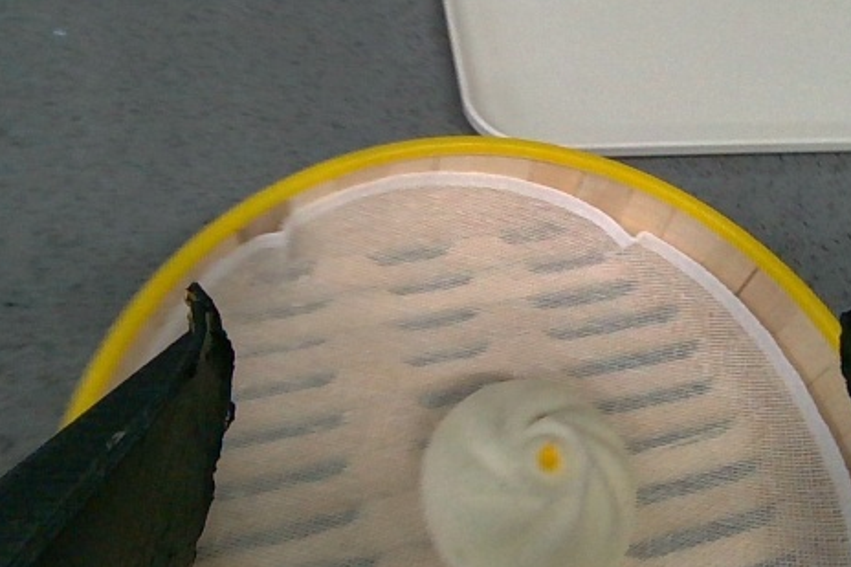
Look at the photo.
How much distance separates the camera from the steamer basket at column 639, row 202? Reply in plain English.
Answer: The depth is 0.256 m.
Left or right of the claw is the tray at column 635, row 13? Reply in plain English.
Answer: Right, no doubt.
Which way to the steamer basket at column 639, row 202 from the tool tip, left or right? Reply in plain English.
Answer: Pretty sure it's right.
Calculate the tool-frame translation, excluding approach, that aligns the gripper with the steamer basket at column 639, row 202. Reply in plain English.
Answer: The gripper should go 0.053 m to the right and 0.064 m down.
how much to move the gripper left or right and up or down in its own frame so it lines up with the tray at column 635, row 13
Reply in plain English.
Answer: The in-plane displacement from the gripper axis to the tray at column 635, row 13 amounts to 0.097 m to the right and 0.062 m down.
